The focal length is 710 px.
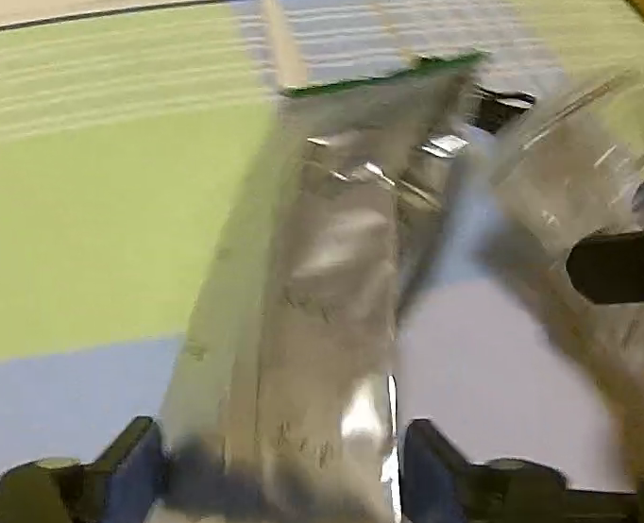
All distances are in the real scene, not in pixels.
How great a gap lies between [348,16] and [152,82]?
10.0cm

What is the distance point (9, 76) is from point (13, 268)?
99 millimetres

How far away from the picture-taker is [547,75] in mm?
311

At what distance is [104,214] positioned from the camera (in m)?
0.232

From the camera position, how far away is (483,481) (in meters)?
0.098

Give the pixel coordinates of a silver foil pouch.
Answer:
[330,274]

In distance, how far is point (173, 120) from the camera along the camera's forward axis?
262 mm

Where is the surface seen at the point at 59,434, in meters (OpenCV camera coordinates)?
(-0.074, 0.049, 0.185)

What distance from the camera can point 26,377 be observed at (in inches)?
7.64

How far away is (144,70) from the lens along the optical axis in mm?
277

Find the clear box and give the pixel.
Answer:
[575,159]

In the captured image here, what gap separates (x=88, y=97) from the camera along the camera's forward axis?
26.4 centimetres

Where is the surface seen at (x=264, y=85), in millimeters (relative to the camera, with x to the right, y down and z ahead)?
(-23, -71, 279)

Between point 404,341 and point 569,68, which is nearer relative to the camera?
point 404,341

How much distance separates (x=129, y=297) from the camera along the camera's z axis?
8.45 inches

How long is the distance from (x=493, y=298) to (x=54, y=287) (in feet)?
0.472

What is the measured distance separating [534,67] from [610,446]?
18.4 centimetres

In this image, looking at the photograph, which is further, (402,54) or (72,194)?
(402,54)

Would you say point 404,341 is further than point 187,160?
No
